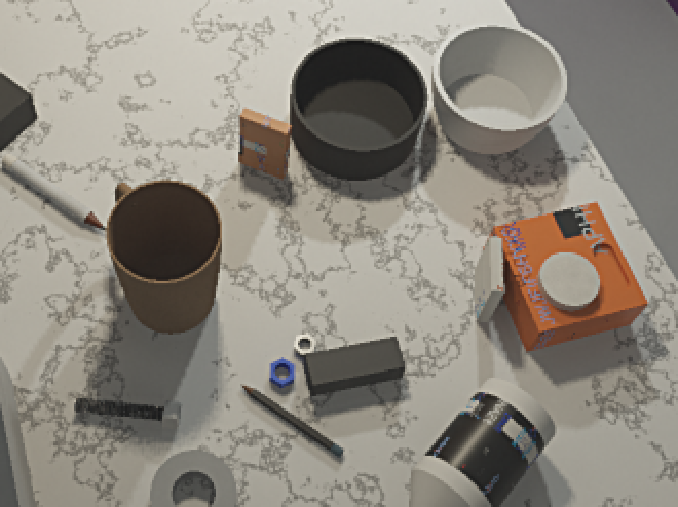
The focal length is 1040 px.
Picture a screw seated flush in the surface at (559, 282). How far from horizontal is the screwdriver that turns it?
90 degrees
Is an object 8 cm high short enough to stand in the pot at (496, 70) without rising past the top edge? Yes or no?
No
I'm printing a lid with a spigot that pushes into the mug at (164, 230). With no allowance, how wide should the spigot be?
8 cm
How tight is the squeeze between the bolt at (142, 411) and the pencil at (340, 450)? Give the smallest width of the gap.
5 cm
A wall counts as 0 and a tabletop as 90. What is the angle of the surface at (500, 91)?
89 degrees
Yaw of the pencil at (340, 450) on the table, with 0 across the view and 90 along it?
33 degrees
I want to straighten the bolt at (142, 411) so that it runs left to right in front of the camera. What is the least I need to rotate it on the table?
4 degrees
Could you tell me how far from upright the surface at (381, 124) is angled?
90 degrees
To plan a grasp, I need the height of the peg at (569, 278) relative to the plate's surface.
1 cm
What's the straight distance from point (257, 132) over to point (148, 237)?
13 cm
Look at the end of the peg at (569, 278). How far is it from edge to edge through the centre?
5 cm
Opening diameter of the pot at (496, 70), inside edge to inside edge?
11 cm
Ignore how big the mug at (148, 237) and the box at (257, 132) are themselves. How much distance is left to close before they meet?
10 cm
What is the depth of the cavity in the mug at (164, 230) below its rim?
11 cm
